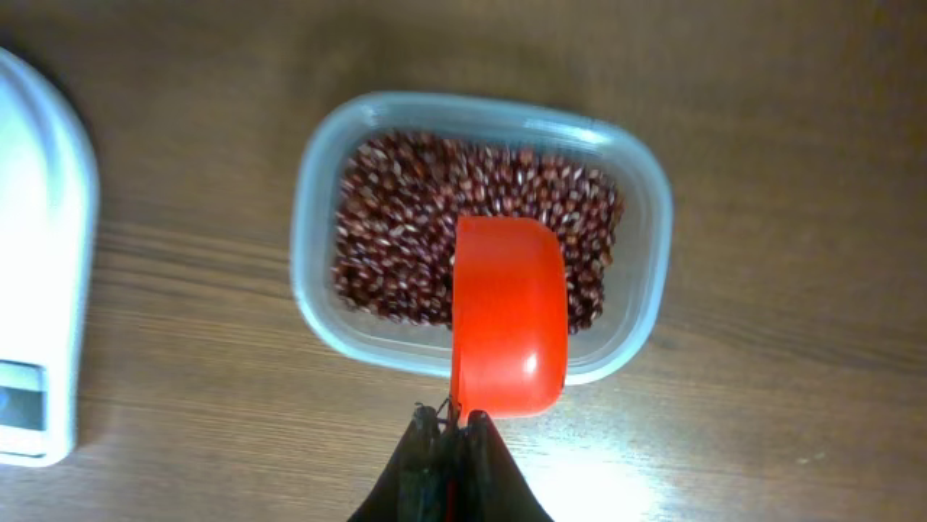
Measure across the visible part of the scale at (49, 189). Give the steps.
True span ≈ 20.7 cm
Edge pixels: (49, 83), (49, 464)
Span in pixels = 464 - 83 = 381 px
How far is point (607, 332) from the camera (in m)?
0.216
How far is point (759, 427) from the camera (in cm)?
29.2
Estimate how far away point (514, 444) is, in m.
0.285
